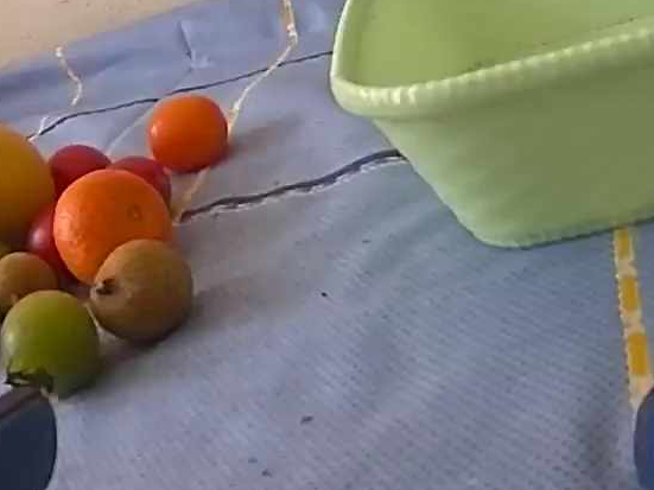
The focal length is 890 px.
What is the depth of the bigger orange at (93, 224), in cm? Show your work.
Actual size ≈ 3.7 cm
Endpoints: (56, 246), (156, 190)
Apparent size = √((156 - 56)² + (246 - 190)²) = 115 px
Depth = focal length × actual size / apparent size = 890 × 3.7 / 115 = 28.6 cm
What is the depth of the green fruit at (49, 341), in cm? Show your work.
Actual size ≈ 2.8 cm
Endpoints: (46, 291), (53, 392)
Apparent size = √((53 - 46)² + (392 - 291)²) = 101 px
Depth = focal length × actual size / apparent size = 890 × 2.8 / 101 = 24.7 cm
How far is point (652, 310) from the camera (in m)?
0.19
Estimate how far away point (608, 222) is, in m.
0.21
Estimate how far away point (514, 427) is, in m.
0.17
